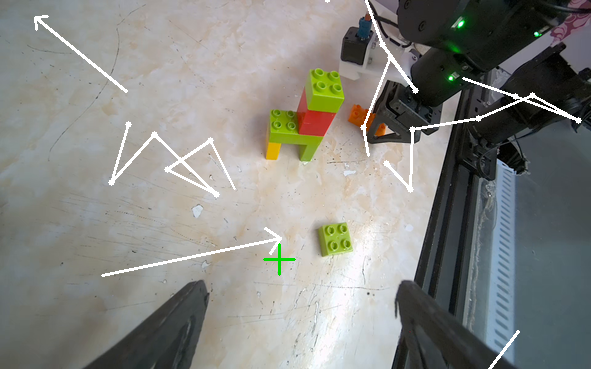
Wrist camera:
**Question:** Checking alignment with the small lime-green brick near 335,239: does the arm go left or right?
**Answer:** Right.

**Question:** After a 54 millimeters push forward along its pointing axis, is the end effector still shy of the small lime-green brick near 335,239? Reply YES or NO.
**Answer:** YES.

